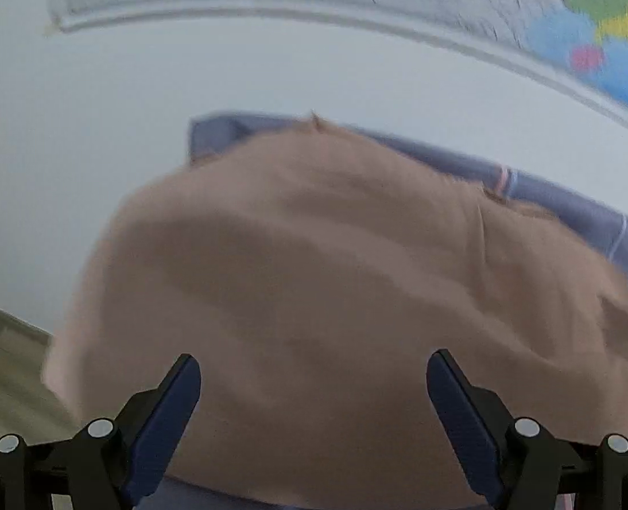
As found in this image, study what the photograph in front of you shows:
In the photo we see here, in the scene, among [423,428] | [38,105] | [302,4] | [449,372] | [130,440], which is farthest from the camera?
[38,105]

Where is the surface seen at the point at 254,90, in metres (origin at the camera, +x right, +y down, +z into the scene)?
(-0.047, -0.132, 0.259)

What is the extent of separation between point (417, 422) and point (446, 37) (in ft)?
0.803

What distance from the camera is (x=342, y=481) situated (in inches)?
5.11

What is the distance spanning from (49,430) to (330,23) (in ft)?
3.454

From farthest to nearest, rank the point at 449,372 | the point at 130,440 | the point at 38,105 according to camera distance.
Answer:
the point at 38,105 → the point at 449,372 → the point at 130,440

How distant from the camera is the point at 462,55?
0.693 feet

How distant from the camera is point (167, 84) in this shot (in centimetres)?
26.6

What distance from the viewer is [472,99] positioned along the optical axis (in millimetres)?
231

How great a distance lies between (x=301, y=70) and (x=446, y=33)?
112 mm

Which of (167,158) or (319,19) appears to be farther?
(167,158)

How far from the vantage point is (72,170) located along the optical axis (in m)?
0.349

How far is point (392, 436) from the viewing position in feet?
0.464

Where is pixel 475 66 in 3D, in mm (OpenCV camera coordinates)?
(118, -139, 215)

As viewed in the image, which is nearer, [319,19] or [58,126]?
[319,19]

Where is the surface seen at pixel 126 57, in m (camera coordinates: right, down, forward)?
(-0.170, -0.181, 0.252)

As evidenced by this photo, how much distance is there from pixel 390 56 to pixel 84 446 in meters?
0.271

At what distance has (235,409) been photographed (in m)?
0.146

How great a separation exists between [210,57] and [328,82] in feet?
0.323

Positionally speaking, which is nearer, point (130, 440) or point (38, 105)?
point (130, 440)

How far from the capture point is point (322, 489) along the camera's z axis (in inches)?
5.00

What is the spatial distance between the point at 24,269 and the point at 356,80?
2.232ft

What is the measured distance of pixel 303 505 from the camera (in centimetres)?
12.1
